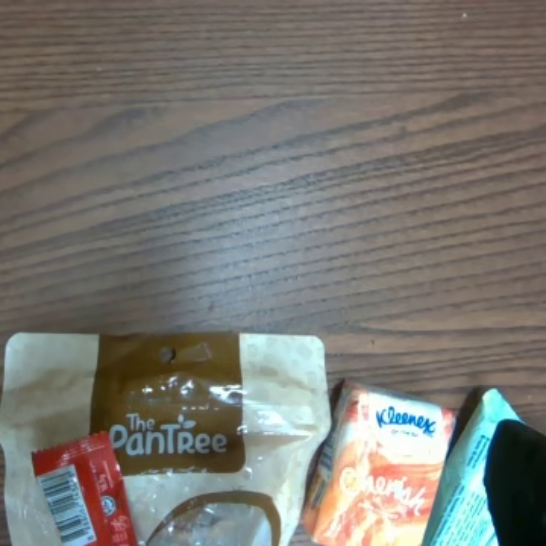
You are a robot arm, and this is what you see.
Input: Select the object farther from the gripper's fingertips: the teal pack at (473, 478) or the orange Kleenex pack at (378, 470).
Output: The orange Kleenex pack
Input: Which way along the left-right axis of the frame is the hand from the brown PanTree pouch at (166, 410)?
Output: Right
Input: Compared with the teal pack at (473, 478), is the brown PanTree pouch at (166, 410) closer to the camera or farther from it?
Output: Farther
